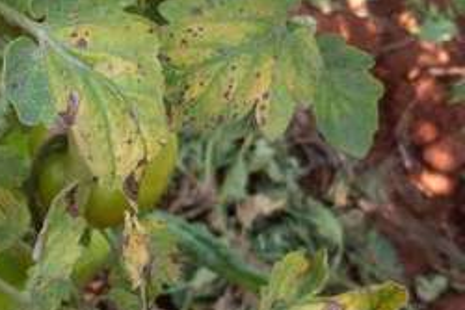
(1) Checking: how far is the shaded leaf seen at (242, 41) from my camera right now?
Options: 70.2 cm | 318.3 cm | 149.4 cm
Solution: 70.2 cm
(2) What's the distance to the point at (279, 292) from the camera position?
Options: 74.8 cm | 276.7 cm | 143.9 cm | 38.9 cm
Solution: 74.8 cm
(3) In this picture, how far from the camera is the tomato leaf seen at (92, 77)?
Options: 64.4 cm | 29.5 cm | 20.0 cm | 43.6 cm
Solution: 64.4 cm
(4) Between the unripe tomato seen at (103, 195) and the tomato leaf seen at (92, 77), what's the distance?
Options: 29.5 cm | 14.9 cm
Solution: 14.9 cm
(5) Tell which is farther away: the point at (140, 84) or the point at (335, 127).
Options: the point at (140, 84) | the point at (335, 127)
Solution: the point at (335, 127)
